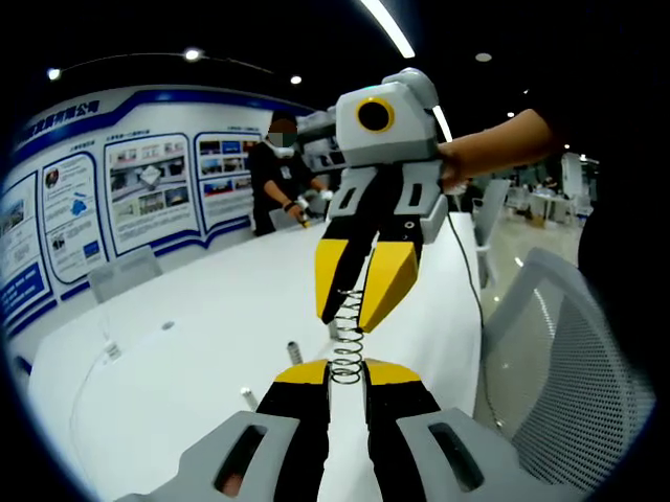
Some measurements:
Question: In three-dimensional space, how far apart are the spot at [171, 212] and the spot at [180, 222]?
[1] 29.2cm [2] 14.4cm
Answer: 2

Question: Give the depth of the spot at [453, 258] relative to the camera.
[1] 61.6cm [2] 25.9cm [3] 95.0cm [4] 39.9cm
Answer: 1

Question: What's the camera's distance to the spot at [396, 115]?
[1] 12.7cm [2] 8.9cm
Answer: 1

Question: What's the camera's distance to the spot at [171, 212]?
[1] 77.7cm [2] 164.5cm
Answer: 2

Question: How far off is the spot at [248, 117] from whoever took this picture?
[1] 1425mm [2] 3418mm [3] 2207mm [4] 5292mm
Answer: 3

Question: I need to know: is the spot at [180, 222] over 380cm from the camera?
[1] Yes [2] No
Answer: 2

